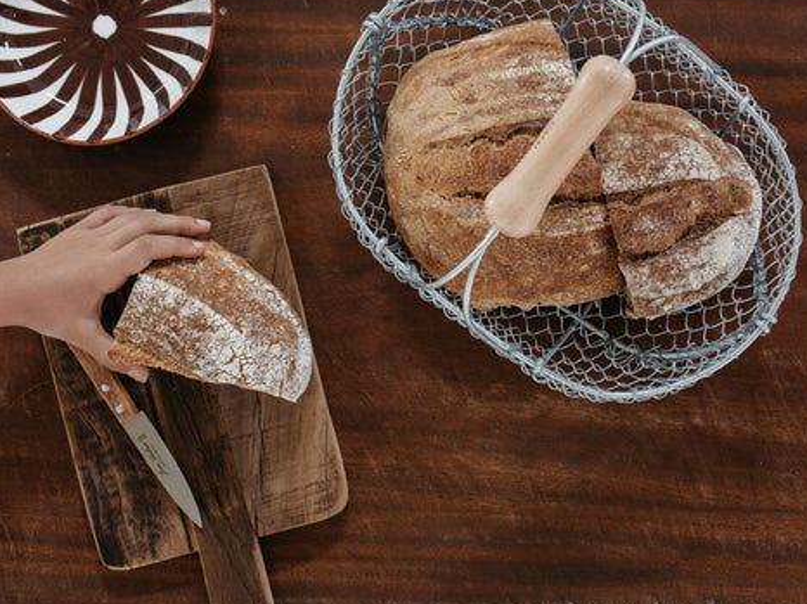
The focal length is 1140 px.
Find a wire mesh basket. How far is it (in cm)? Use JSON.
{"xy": [665, 80], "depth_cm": 95.6}
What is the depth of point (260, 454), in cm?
95.4
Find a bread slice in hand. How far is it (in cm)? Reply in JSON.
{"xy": [215, 326], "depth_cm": 85.6}
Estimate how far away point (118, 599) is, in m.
0.972
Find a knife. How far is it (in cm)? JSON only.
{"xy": [141, 433], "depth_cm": 91.4}
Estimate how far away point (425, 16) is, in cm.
96.0
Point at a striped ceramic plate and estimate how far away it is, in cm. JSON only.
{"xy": [90, 19], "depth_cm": 95.3}
